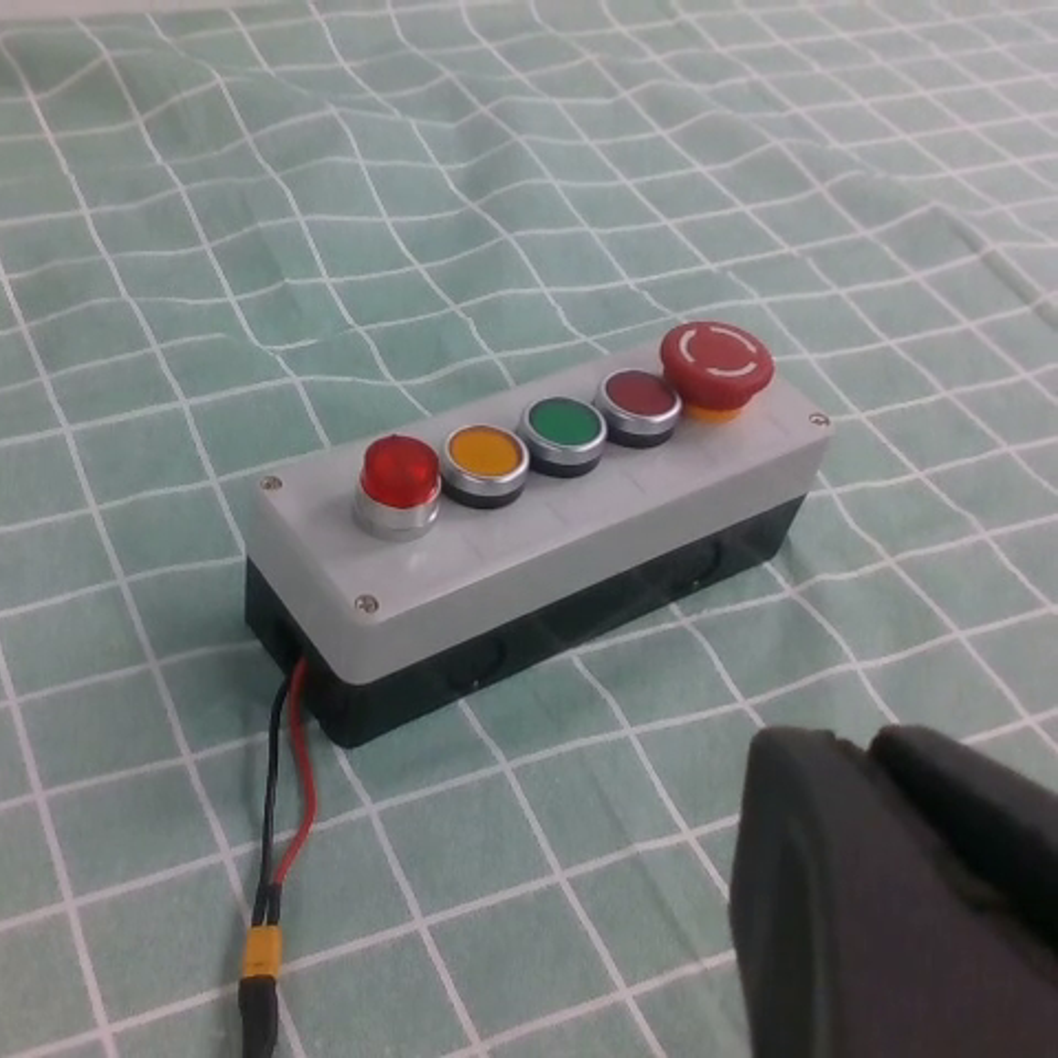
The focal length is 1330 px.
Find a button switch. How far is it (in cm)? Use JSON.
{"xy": [640, 406], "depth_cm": 45.0}
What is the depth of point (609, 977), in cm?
38.7
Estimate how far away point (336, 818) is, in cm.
41.7
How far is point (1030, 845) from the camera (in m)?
0.09
